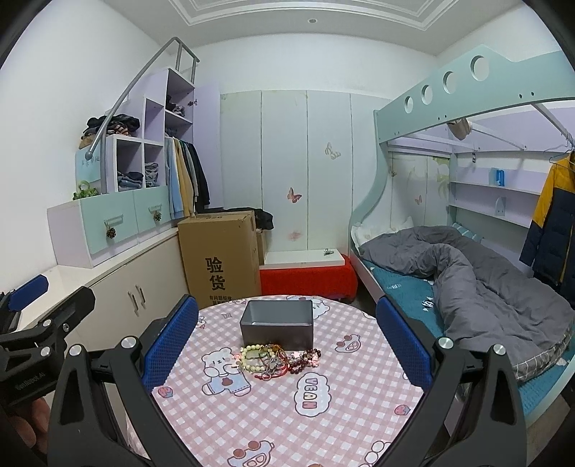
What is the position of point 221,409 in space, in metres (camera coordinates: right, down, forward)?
(-0.103, 0.278, 0.261)

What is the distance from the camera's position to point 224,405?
26.9 cm

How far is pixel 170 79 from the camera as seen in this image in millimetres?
1233

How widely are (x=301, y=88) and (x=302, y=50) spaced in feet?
1.49

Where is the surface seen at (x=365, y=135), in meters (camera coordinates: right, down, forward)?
(0.700, -0.880, 1.751)

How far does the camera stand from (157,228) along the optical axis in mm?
1196

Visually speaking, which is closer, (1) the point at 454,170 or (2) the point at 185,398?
(2) the point at 185,398

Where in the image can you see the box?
[276, 321]

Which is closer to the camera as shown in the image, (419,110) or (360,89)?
(419,110)

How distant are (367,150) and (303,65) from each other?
39.14 inches

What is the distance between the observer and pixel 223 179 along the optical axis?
6.101ft

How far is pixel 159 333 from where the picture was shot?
72 mm

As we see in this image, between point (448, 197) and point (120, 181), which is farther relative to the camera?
point (448, 197)

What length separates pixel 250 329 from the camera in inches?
15.97

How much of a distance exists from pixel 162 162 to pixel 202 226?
54.3cm

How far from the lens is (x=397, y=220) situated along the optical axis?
192.0 centimetres

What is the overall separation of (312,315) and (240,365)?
174mm

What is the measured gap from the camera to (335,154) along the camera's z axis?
1.80 metres

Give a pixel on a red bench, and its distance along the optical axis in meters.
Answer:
(308, 278), 1.686 meters
